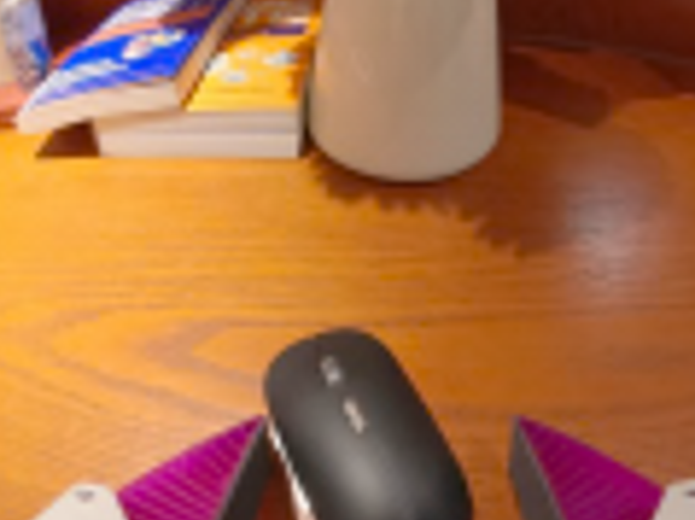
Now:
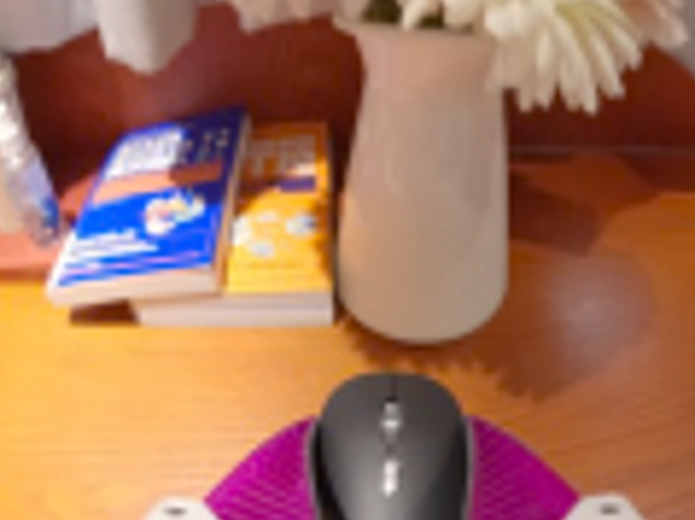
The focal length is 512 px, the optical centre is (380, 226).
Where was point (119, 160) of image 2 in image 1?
[117, 16]
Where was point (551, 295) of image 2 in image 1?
[551, 157]
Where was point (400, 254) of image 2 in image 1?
[371, 61]
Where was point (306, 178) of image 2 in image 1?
[297, 26]
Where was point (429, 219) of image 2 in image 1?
[403, 18]
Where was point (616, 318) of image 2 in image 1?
[623, 190]
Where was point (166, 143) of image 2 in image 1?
[165, 0]
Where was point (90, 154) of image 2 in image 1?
[93, 18]
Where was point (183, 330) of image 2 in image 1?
[144, 159]
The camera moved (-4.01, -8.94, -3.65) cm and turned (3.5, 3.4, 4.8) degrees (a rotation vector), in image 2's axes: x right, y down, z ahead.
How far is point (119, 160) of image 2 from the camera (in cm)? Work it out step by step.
In image 1: (117, 16)
Lens distortion: too large to triangulate
Estimated depth ~ 43.9 cm
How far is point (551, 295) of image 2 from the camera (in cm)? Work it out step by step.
In image 1: (551, 157)
Lens distortion: too large to triangulate
Estimated depth ~ 38.5 cm
